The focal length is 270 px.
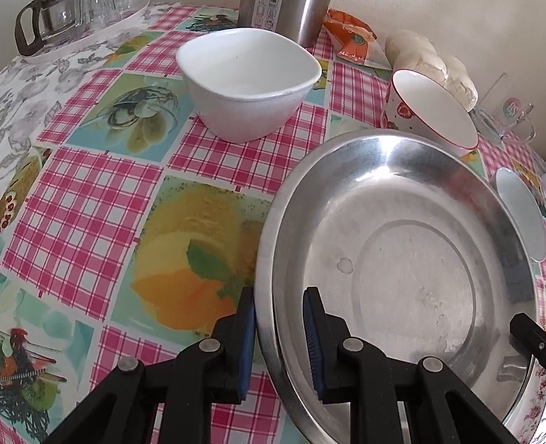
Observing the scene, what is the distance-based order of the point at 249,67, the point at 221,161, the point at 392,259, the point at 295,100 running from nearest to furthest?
the point at 392,259 → the point at 295,100 → the point at 221,161 → the point at 249,67

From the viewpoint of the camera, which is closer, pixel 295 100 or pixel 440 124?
pixel 295 100

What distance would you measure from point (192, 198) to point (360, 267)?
5.01 inches

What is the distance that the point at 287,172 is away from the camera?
0.711 ft

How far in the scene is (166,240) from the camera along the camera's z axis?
0.17 metres

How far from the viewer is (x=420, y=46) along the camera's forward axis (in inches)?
11.04

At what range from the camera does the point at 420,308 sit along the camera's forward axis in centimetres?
15.2

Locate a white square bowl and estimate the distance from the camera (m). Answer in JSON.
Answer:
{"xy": [248, 86], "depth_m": 0.254}

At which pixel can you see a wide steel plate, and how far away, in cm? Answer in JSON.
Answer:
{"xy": [399, 259], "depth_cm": 16.6}

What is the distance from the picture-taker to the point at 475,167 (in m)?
0.28

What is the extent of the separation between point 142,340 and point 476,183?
28.0cm

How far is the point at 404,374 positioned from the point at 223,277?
0.417ft

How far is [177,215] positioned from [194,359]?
0.13 meters

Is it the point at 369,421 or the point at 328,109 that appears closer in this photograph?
the point at 369,421

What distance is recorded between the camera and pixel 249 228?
0.617 feet

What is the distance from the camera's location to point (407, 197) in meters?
0.19

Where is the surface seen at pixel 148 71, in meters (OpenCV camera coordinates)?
(-0.146, -0.177, 0.250)

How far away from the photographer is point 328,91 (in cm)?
28.1

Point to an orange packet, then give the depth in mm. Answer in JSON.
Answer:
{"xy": [350, 36], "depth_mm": 298}

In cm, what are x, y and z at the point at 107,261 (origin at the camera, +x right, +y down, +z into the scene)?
(-11.5, 2.7, 15.7)
